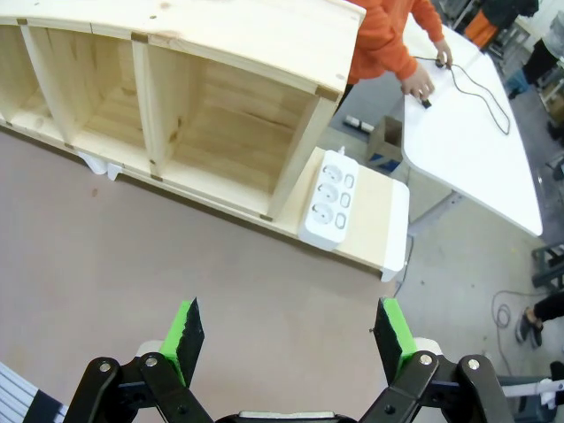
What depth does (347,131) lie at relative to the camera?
204.6cm

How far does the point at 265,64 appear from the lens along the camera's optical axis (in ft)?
0.869

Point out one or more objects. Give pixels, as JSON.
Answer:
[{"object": "cable", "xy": [479, 87]}]

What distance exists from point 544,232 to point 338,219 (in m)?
2.905

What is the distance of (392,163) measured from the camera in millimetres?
1831

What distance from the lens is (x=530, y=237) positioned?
7.024 ft

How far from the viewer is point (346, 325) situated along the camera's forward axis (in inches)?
20.64

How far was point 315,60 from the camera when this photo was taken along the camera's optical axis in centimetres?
28.0

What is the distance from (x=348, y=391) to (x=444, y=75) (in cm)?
113.6

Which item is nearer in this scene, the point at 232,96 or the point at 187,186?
the point at 187,186

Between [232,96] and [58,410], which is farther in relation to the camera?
[232,96]

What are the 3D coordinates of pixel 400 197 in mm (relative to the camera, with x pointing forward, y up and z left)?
(617, 28, -240)

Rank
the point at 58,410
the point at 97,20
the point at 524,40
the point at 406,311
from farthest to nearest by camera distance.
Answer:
the point at 524,40 > the point at 406,311 > the point at 58,410 > the point at 97,20

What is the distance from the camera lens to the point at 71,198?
495mm

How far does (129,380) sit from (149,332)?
412 mm

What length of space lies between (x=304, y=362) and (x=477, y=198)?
0.658m

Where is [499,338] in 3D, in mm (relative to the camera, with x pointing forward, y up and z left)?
(1626, -819, -1422)

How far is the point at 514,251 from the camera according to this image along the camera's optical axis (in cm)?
200.3
